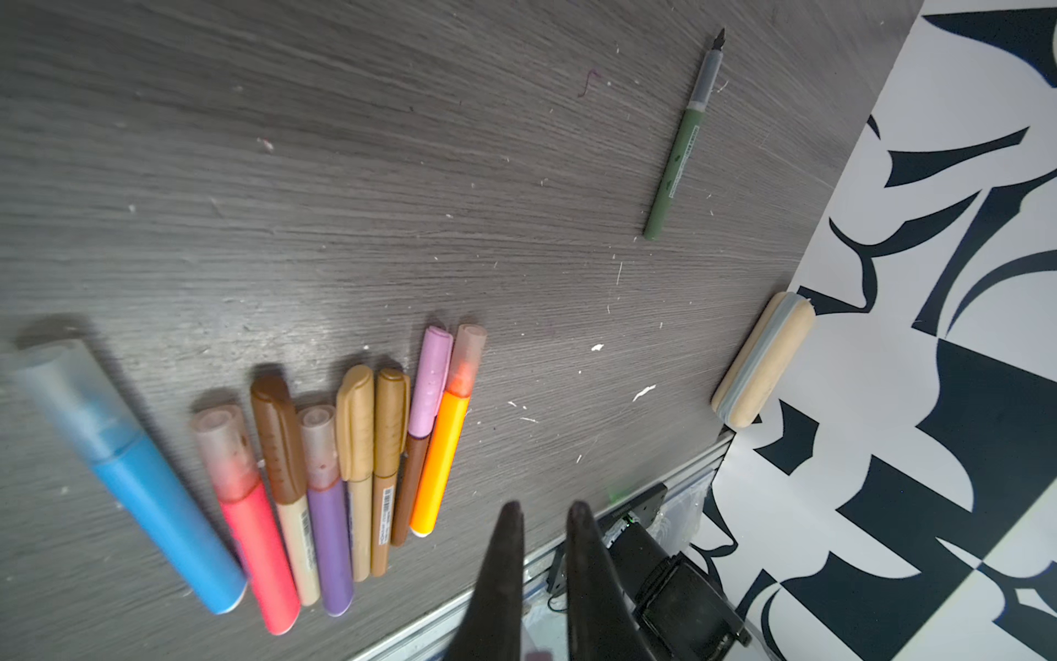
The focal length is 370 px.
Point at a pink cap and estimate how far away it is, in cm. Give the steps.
Pixel: (435, 359)
Endpoints: (419, 438), (440, 329)
Size in the image = sqrt((440 - 419)**2 + (438 - 329)**2) = 111 px
Real size ~ 6.1 cm
Distance = focal length * real size / size in the image = 370 * 6.1 / 111 = 20.3 cm
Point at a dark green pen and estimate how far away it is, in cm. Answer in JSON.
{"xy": [710, 67], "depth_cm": 22.6}
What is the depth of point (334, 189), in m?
0.140
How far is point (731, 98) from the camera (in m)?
0.264
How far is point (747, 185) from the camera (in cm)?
33.0
